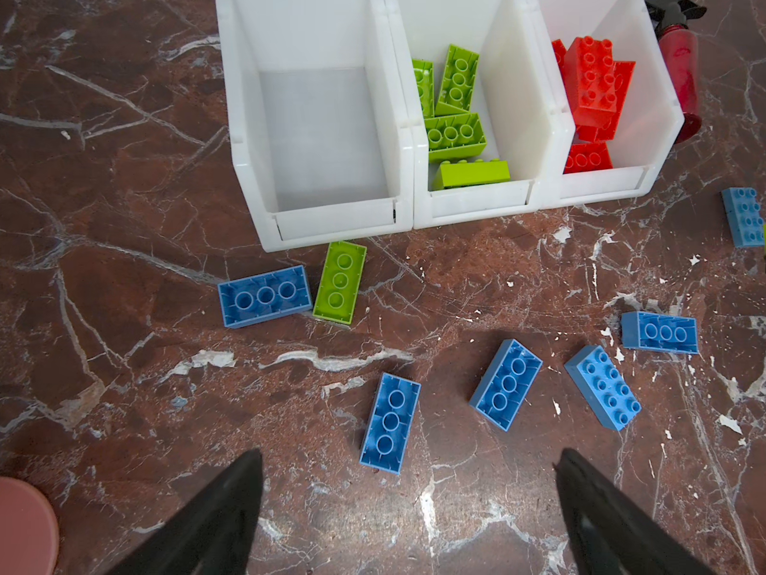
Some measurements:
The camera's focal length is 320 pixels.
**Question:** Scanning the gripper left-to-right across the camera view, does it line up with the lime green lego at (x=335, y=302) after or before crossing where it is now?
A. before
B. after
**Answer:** A. before

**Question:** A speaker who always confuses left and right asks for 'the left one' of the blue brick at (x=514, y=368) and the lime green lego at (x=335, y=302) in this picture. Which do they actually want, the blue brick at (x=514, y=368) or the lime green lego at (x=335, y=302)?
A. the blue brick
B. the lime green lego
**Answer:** A. the blue brick

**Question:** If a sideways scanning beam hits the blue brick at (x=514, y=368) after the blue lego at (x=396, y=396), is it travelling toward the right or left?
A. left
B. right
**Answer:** B. right

